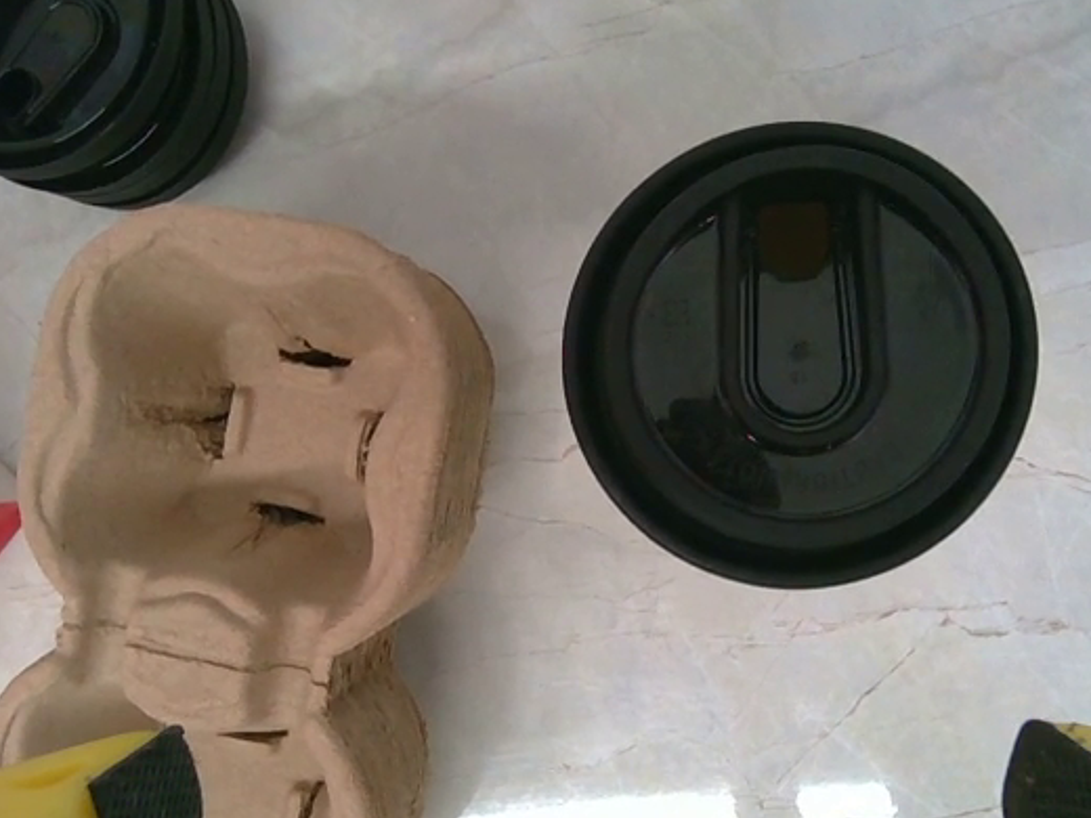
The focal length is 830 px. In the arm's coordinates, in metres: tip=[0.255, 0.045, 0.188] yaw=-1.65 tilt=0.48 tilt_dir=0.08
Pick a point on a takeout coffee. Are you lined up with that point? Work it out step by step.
Takeout coffee: at (800, 353)
Spot straight below the gripper: (643, 576)
Gap right in the image: about 0.033 m
Gap up in the image: about 0.055 m
Image right, in the arm's axes = (cos(yaw), sin(yaw)) = (cos(-1.65), sin(-1.65)) = (-0.079, -0.997)
Image up, in the arm's axes = (-sin(yaw), cos(yaw)) = (0.997, -0.079)
Move = gap right * image right + gap up * image up = 0.033 * (-0.079, -0.997) + 0.055 * (0.997, -0.079) = (0.052, -0.037) m
Target = tip + move = (0.255, 0.045) + (0.052, -0.037) = (0.307, 0.008) m
Length of the move = sqrt(0.052^2 + (-0.037)^2) = 0.064 m
Lined up (within 0.02 m)? 0.064 >= 0.02, so no
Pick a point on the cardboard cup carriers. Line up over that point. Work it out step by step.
Cardboard cup carriers: at (240, 563)
Spot straight below the gripper: (643, 576)
Gap right in the image: about -0.099 m
Gap up in the image: about 0.012 m
Image right, in the arm's axes = (cos(yaw), sin(yaw)) = (cos(-1.65), sin(-1.65)) = (-0.079, -0.997)
Image up, in the arm's axes = (-sin(yaw), cos(yaw)) = (0.997, -0.079)
Move = gap right * image right + gap up * image up = -0.099 * (-0.079, -0.997) + 0.012 * (0.997, -0.079) = (0.020, 0.098) m
Target = tip + move = (0.255, 0.045) + (0.020, 0.098) = (0.275, 0.143) m
Length of the move = sqrt(0.020^2 + 0.098^2) = 0.100 m
Lined up already (within 0.02 m)? 0.100 >= 0.02, so no
